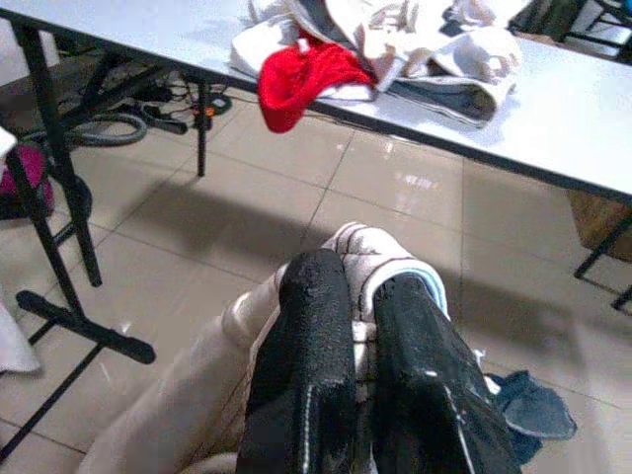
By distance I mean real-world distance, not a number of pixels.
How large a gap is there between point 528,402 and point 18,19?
4.124ft

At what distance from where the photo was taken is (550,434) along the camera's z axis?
3.055ft

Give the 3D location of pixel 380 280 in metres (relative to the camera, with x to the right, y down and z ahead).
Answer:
(0.012, 0.008, 0.076)

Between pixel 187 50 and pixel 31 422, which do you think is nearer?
pixel 187 50

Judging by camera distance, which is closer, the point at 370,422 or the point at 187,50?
the point at 370,422

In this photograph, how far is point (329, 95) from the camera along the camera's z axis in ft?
1.684

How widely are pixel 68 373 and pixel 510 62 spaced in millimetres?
1014

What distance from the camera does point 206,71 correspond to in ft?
1.748

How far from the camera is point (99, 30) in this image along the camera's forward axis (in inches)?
22.20

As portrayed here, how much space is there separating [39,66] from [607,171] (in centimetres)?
86.7

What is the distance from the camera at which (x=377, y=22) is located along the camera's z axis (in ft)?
1.831

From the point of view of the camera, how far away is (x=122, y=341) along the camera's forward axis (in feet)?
2.991

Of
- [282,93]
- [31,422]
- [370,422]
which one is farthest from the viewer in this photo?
[31,422]

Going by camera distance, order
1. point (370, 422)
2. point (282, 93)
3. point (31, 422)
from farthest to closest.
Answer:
point (31, 422)
point (282, 93)
point (370, 422)

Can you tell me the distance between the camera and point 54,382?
0.851m

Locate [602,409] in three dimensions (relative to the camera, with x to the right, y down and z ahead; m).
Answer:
(0.741, 0.445, 1.038)

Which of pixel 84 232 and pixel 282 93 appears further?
pixel 84 232

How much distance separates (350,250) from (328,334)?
3.6 cm

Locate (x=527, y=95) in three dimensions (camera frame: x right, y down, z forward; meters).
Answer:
(0.352, -0.242, 0.668)

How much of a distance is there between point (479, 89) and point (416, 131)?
0.355 feet

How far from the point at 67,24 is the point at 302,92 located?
366 millimetres

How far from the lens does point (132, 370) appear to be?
0.898m

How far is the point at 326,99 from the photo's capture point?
51.5 cm
